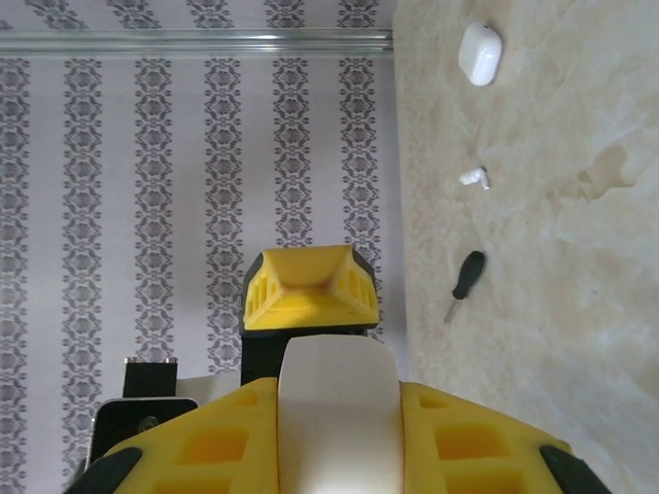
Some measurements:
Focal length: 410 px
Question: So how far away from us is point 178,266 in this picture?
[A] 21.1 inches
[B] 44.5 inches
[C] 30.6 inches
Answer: [C] 30.6 inches

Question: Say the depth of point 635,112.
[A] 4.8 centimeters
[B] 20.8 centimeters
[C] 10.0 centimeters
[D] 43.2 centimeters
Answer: [B] 20.8 centimeters

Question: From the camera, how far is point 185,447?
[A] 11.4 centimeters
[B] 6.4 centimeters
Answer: [B] 6.4 centimeters

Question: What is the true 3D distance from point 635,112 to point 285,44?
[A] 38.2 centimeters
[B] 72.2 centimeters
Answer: [B] 72.2 centimeters

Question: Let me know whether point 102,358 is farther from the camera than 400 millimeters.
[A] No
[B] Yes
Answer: [B] Yes

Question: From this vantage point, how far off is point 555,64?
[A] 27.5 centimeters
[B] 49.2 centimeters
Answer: [A] 27.5 centimeters

